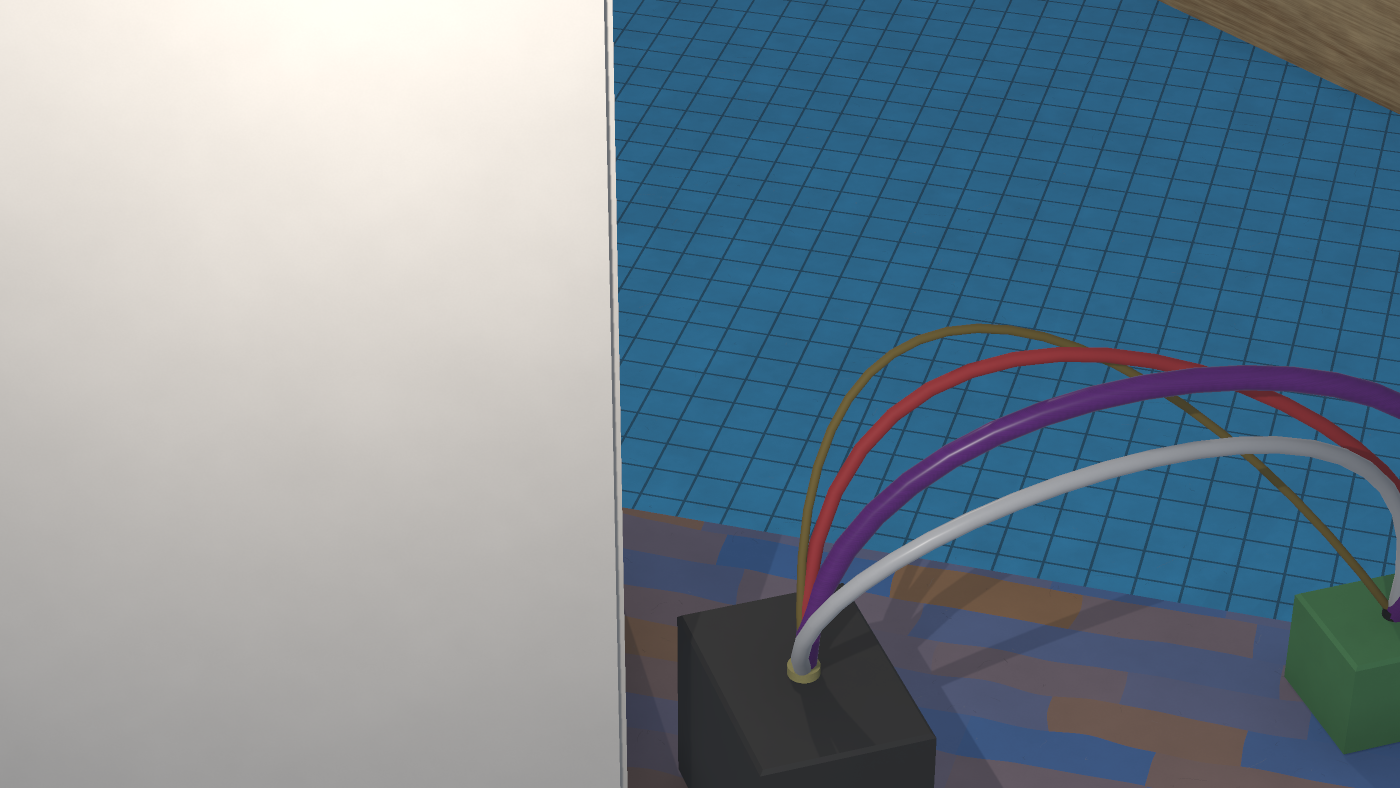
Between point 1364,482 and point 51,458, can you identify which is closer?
point 51,458

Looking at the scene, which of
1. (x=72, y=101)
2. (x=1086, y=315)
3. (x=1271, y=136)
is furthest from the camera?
(x=1271, y=136)

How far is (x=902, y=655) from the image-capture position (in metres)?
1.713

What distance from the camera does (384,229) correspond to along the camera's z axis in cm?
126.6

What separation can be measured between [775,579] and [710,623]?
8.02 inches

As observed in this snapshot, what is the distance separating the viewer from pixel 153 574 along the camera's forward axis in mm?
1354

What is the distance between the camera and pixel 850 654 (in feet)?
5.081

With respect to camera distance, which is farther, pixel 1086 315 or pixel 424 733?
pixel 1086 315

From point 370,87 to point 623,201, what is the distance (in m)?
2.626

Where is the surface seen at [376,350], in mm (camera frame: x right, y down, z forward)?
(-133, -18, 1298)

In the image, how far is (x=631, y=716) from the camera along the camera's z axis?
5.480 ft

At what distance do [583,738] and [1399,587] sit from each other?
1.527 ft

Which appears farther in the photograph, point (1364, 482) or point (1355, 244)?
point (1355, 244)

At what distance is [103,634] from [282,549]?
0.299 feet

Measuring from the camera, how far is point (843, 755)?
1.487 metres

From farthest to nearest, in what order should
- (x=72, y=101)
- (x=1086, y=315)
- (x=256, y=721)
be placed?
(x=1086, y=315) → (x=256, y=721) → (x=72, y=101)

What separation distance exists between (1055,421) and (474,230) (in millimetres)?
353

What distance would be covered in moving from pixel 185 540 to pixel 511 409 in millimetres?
154

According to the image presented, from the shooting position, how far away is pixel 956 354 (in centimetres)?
356.8

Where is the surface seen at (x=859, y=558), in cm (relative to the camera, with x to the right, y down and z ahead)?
(9.0, 9.3, 178.6)

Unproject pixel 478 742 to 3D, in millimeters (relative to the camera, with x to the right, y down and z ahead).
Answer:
(-100, 157, 1418)

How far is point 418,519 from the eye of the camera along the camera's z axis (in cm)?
134.7

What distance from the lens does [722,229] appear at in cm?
379.8
